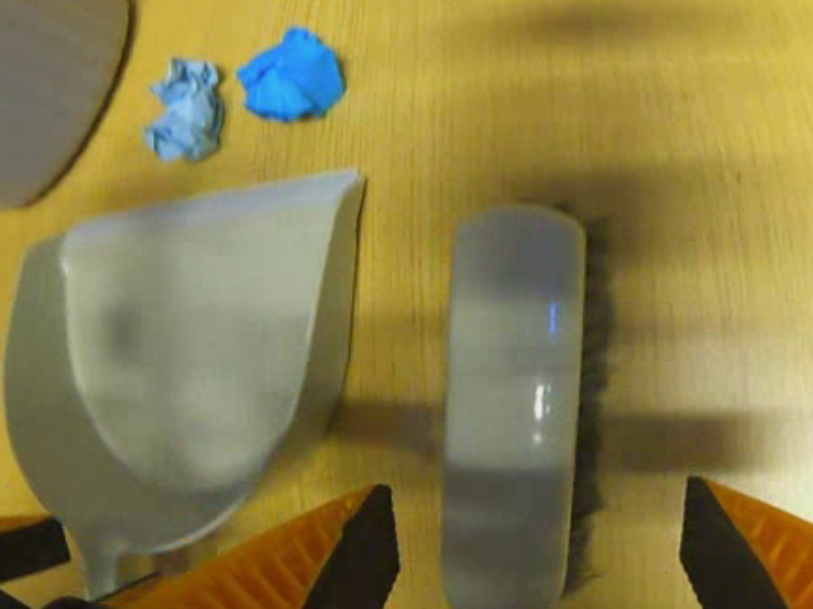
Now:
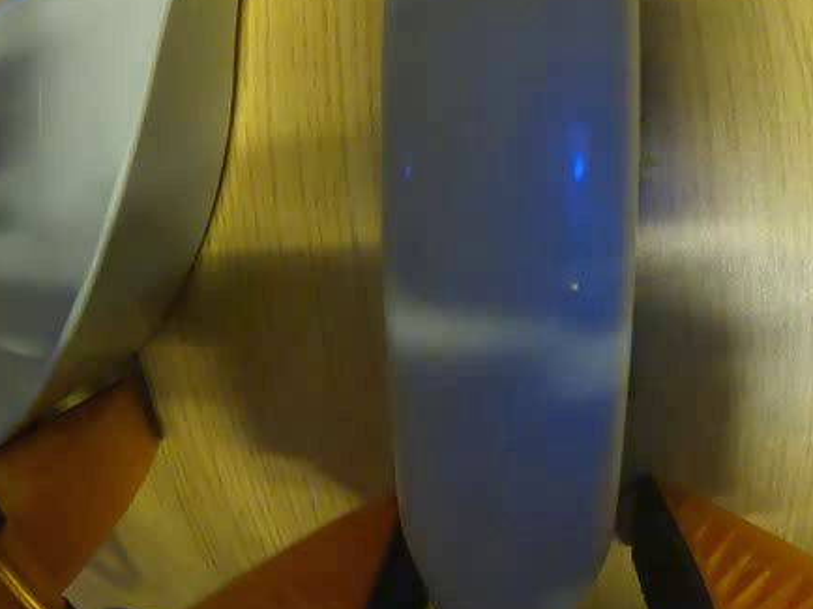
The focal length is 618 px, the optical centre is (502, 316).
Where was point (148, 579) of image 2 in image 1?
out of view
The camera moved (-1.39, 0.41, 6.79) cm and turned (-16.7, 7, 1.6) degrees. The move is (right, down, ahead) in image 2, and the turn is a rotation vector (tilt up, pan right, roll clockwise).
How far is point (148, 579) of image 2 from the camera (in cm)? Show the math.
Match in image 1: out of view, so can't triangulate
Depth ≈ 21.9 cm
